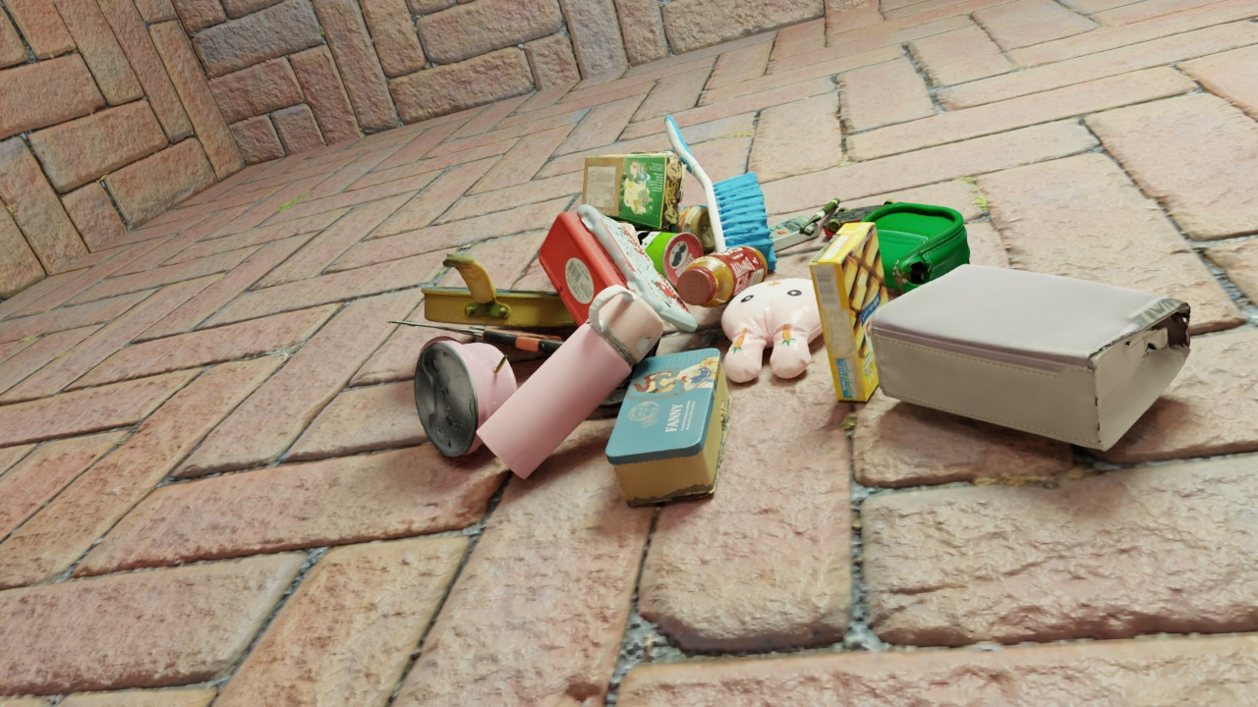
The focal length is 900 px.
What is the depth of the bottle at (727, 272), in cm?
101.4
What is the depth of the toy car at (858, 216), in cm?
114.7
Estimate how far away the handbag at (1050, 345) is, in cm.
72.6
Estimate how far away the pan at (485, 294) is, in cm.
102.8
